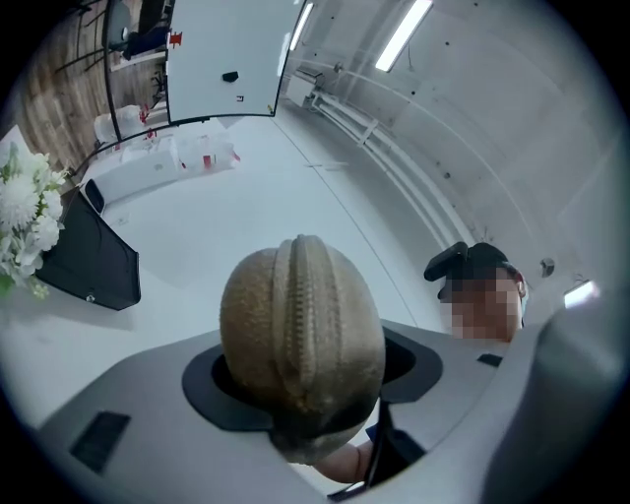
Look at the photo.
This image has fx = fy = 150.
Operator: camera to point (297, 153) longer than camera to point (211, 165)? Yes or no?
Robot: yes
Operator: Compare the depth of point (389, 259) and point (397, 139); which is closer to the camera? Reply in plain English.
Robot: Point (389, 259).
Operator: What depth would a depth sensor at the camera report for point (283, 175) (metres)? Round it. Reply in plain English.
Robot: Around 1.3 meters.
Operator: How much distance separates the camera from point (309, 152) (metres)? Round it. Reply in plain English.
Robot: The depth is 1.7 meters.
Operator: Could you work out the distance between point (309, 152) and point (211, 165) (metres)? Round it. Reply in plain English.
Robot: I'd say 1.2 meters.
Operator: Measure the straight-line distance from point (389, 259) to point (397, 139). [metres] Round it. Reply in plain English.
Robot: Looks like 1.9 meters.
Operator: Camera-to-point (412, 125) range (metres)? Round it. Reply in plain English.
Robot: 1.6 meters, roughly.
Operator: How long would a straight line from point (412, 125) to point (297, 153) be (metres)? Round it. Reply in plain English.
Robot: Roughly 1.8 meters.
